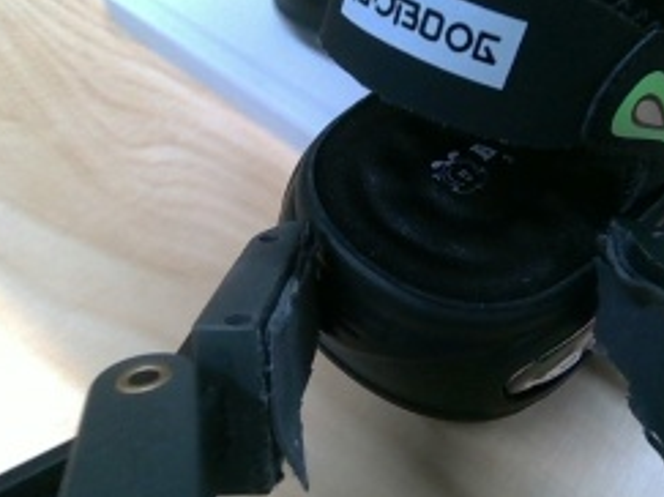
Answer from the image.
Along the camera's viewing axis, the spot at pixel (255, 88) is 180 mm out.
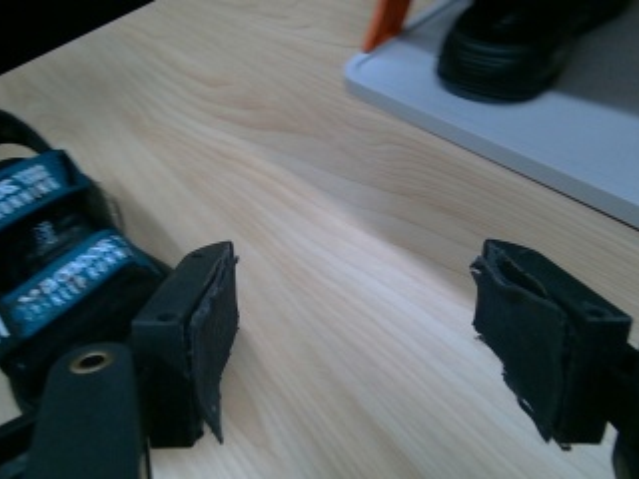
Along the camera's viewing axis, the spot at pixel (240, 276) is 227 mm out.
